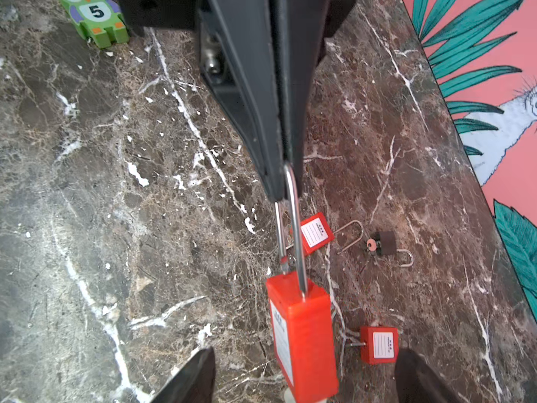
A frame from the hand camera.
Operator: is the dark padlock seen at [386, 244] left or right of the red padlock seen at [305, 337] in this picture? Return JSON.
Robot: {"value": "right"}
Operator: Would a 30 mm advance of the gripper leave its fingertips short of the spot where they're even with the red padlock seen at [305, 337]? Return JSON.
Robot: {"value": false}
Operator: Would you say the red padlock seen at [305, 337] is closer to the viewer than the dark padlock seen at [386, 244], or farther from the viewer? Return JSON.
Robot: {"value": "closer"}
